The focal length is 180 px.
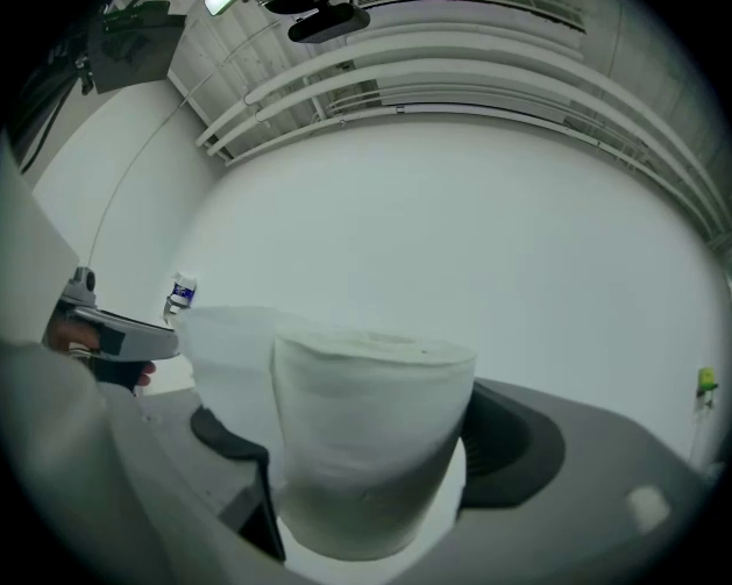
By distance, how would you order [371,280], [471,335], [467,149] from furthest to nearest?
[467,149] > [371,280] > [471,335]

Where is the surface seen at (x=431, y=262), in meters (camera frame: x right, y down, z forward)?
(0.189, -0.087, 0.485)

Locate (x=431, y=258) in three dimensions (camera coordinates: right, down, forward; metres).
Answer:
(0.191, -0.099, 0.489)

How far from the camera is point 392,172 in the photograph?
692 millimetres

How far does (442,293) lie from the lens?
444 millimetres

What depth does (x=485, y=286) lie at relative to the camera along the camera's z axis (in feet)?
1.38

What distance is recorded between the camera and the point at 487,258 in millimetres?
448

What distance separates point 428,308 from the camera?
17.26 inches

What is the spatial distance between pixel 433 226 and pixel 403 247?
0.13m

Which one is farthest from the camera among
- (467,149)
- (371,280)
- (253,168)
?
(253,168)

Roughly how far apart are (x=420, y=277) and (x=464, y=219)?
27.4cm

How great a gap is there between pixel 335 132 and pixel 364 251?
125.4 centimetres

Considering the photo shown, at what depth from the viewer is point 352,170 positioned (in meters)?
0.77

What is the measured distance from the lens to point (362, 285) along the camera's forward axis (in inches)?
20.03

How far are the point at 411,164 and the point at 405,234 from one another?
0.44 metres

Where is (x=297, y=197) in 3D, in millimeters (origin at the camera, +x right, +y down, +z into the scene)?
(-349, -482, 789)

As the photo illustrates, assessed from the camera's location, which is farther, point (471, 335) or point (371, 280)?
point (371, 280)

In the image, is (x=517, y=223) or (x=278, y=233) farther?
(x=278, y=233)

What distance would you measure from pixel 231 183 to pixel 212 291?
1298mm

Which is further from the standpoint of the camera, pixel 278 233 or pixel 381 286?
pixel 278 233

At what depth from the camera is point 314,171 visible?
85.9 centimetres

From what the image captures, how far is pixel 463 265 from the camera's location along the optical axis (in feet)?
1.50

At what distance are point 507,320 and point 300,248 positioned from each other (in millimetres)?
706
